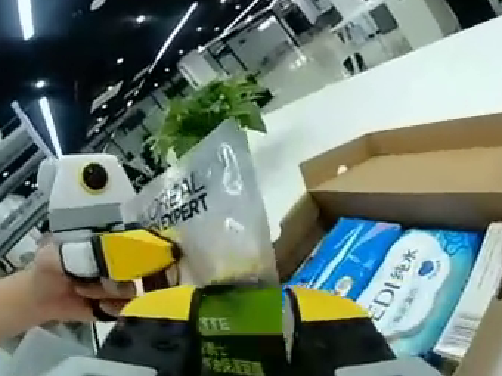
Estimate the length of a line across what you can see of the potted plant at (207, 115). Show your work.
Physical size ≈ 30.8 cm
Edge pixels: (158, 131), (258, 100)
Size in the image = √((258 − 158)² + (131 − 100)²) = 105 px
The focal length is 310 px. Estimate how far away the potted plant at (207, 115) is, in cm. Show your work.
Distance from the camera = focal length × physical size ÷ size in the image = 310 × 30.8 ÷ 105 = 90.9 cm
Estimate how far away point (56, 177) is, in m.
0.225
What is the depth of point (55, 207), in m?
0.217
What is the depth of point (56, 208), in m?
0.217
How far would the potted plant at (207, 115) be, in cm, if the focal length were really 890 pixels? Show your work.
Distance from the camera = focal length × physical size ÷ size in the image = 890 × 30.8 ÷ 105 = 261.1 cm
